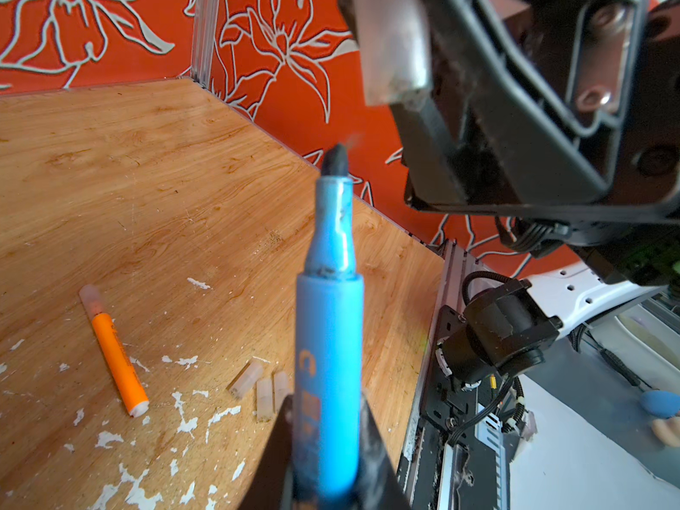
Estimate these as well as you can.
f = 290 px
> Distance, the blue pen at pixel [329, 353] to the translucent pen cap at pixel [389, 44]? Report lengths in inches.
About 2.4 in apart.
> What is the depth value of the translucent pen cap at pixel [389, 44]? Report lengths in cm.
6.1 cm, roughly.
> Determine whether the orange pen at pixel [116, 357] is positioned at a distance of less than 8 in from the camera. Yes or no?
no
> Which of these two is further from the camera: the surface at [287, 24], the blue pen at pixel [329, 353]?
The surface at [287, 24] is further away.
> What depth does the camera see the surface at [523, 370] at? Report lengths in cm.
Somewhere near 32.8 cm.
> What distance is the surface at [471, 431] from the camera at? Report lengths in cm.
Somewhere near 38.4 cm.
